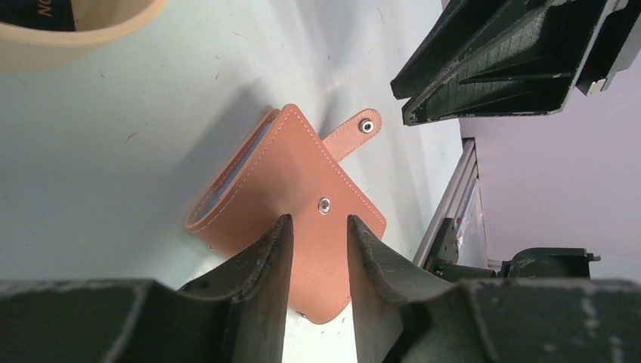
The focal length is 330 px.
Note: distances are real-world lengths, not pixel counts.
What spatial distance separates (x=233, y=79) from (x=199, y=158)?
4.3 centimetres

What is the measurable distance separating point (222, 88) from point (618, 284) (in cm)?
14.9

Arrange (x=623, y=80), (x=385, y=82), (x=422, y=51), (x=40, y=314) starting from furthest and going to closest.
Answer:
(x=623, y=80) → (x=385, y=82) → (x=422, y=51) → (x=40, y=314)

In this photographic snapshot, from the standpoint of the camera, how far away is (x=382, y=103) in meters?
0.286

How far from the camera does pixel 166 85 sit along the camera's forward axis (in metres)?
0.128

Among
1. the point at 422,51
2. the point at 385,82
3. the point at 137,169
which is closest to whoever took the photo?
the point at 137,169

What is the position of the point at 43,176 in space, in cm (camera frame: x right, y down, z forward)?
(-8.4, -0.2, 9.7)

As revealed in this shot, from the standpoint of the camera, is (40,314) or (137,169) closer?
(40,314)

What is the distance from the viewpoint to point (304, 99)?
0.650 feet

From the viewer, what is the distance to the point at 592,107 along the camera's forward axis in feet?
1.542

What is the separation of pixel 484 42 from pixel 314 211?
11.5 cm

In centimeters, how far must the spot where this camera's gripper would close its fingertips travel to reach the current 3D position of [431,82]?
9.5

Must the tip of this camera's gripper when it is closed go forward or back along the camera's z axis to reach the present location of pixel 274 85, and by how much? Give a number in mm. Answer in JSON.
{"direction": "forward", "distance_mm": 29}

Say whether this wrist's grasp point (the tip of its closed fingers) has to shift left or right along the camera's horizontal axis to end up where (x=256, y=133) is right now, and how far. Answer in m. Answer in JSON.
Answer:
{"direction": "left", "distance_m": 0.031}

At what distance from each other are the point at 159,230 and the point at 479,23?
7.39 inches

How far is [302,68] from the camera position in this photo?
0.648 feet

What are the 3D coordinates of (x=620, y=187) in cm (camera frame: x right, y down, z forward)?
(46.8, 0.7, 50.4)

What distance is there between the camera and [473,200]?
56.0 centimetres

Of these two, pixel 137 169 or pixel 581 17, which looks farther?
pixel 581 17

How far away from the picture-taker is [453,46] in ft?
0.599

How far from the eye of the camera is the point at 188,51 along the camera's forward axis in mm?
136

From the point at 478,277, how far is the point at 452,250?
0.243 feet

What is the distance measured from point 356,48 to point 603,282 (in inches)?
9.59

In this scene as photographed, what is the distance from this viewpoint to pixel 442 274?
1.161 feet

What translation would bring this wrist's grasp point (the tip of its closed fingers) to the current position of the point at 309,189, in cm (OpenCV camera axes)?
(-0.5, -1.4, 1.2)

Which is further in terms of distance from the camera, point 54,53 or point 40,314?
point 54,53

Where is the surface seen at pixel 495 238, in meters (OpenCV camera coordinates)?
(0.357, 0.115, 0.665)
